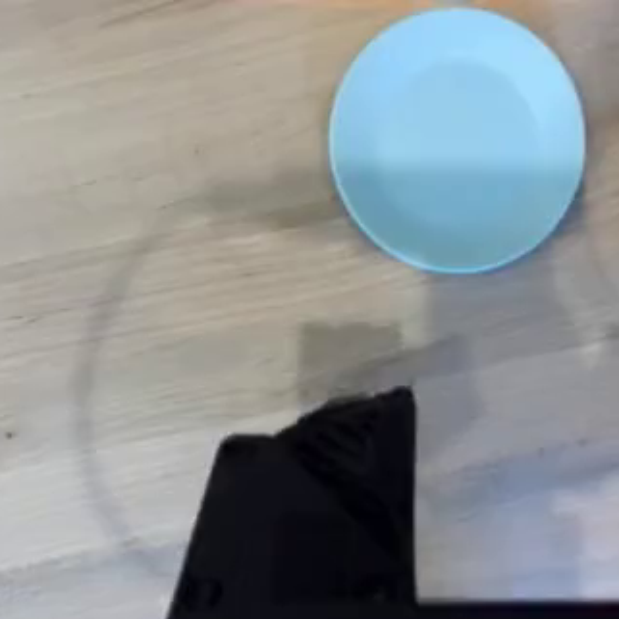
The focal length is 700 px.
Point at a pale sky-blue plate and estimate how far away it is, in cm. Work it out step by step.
Position in the image: (459, 139)
Endpoints: (328, 140), (585, 140)
Apparent size = 585 − 328 = 257 px
Physical size ≈ 11.5 cm
Depth = focal length × physical size / apparent size = 700 × 11.5 / 257 = 31.3 cm
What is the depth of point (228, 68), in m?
0.310
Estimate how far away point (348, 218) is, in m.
0.323
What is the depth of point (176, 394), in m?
0.328
